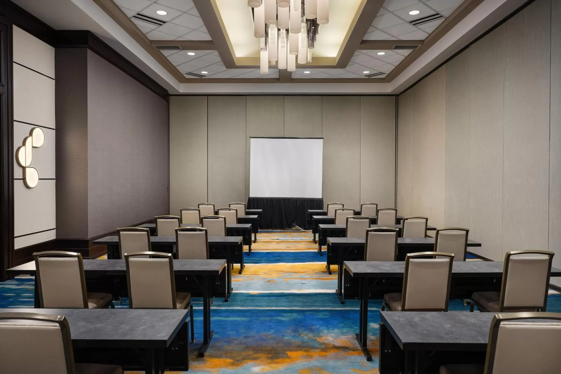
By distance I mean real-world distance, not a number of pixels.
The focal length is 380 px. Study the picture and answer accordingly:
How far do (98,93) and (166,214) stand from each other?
5466mm

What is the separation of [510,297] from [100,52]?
24.3ft

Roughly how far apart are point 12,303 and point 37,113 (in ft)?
10.5

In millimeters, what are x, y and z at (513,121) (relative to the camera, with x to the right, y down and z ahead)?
(3604, -1011, 5875)

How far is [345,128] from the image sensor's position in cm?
1198

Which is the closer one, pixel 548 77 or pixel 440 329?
pixel 440 329

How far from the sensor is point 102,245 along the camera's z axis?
6.49 meters

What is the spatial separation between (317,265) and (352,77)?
6.49 m

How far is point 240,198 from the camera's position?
39.5 ft

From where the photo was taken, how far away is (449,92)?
8.23 meters

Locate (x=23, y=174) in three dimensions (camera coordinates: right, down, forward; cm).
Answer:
(-393, -19, 579)

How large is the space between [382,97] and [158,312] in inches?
437

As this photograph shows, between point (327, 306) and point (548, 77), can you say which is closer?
point (327, 306)

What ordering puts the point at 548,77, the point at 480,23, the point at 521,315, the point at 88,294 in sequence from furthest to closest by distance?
the point at 480,23 → the point at 548,77 → the point at 88,294 → the point at 521,315

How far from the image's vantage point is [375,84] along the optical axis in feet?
37.7

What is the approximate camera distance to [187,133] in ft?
39.4

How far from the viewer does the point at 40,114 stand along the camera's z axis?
20.3 ft

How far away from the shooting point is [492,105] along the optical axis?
21.3 ft

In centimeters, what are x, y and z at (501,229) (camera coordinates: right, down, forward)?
(357, 69, 614)

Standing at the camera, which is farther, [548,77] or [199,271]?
[548,77]

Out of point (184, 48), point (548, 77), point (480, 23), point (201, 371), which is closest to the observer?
point (201, 371)

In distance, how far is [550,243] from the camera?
16.2 feet

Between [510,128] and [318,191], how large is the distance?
6.16 meters
